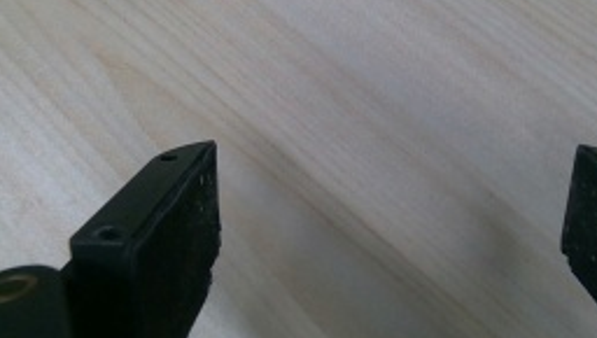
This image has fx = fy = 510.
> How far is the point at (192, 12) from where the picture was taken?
0.135 m
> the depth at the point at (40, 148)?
0.134 m
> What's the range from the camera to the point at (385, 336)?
0.117 m
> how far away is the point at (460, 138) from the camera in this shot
0.122 m
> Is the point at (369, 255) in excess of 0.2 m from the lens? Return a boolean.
false
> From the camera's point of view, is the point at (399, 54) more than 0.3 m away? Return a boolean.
false
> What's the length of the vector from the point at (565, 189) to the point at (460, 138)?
0.028 m
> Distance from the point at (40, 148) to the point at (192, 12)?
0.052 m
